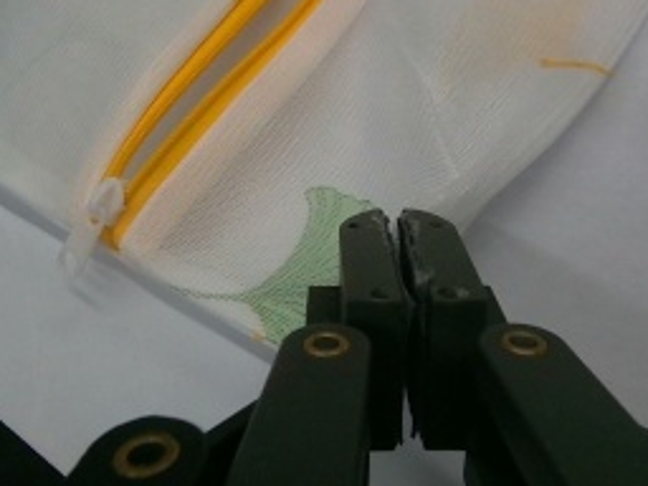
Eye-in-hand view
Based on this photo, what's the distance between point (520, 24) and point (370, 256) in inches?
Roughly 3.2in
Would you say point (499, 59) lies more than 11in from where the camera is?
No
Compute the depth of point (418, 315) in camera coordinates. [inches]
Roughly 3.0in
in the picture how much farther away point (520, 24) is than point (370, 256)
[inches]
Roughly 1.7in
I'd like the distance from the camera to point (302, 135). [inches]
Roughly 5.6in
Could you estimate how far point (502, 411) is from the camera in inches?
Roughly 2.4in
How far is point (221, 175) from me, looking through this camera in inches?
Roughly 5.6in
